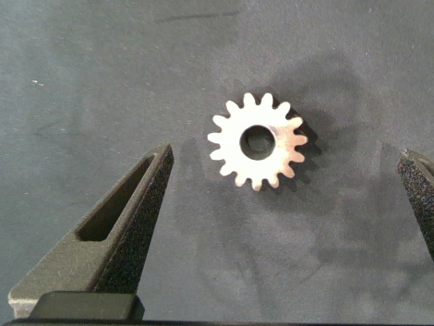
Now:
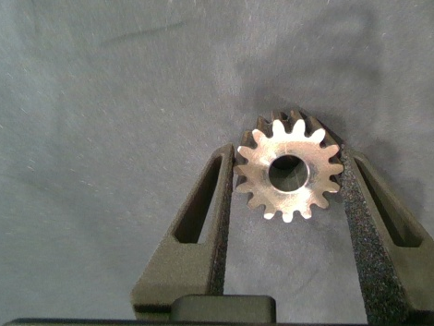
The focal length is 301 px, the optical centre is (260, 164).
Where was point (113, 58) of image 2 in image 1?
[165, 36]
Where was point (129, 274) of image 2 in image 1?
hidden
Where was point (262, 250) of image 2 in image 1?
[276, 236]
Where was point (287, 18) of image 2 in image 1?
[331, 21]
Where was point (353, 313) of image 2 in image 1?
[354, 308]
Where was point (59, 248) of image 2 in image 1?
[76, 214]
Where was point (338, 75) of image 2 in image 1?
[369, 78]
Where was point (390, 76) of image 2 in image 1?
[414, 84]
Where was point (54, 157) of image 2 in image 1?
[90, 122]
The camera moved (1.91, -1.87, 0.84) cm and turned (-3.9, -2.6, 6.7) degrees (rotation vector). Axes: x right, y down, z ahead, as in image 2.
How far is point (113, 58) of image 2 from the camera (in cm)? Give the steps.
Match in image 1: (165, 36)
Lens distortion: small
Corrected for the turn = (165, 36) rotated by (3.9, 2.6, -6.7) degrees = (162, 25)
Shift in x = 162 - 113 = 49 px
Pixels from centre = 162 - 260 = -98 px
Depth = (focal length * move right - pixels from centre * move ahead) / shift = (301 * 1.91 - (-98) * 0.84) / 49 = (574.91 - (-82.32)) / 49 = 657.23 / 49 = 13.4 cm
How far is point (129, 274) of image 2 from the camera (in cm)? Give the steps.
Match in image 1: hidden, so can't triangulate
Estimated depth ~ 16.5 cm
